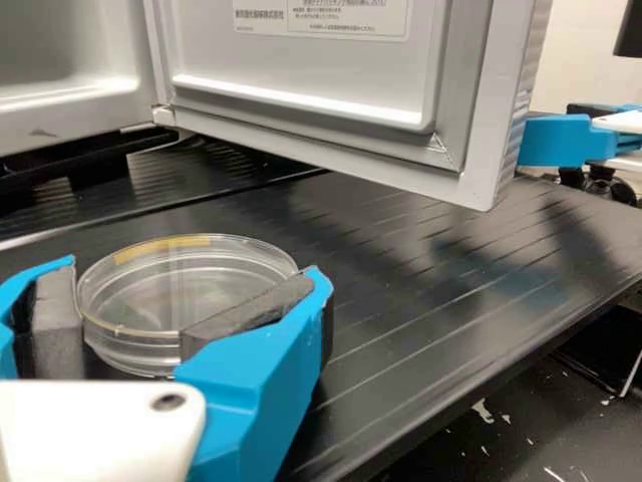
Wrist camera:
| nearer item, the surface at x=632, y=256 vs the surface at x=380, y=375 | the surface at x=380, y=375 |
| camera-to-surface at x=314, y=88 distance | 291 mm |
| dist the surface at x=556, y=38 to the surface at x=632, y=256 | 805 mm |
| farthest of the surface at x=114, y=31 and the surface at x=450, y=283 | the surface at x=114, y=31 |
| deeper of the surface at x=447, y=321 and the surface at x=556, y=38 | the surface at x=556, y=38 |
